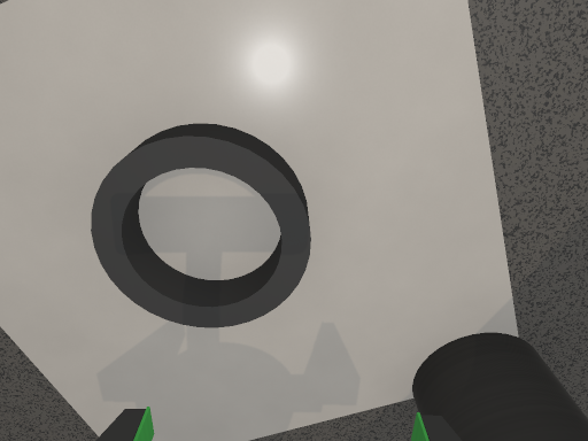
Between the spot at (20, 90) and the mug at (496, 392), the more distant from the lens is the mug at (496, 392).
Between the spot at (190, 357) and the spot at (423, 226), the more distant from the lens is the spot at (190, 357).
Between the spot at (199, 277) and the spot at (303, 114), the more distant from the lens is the spot at (199, 277).
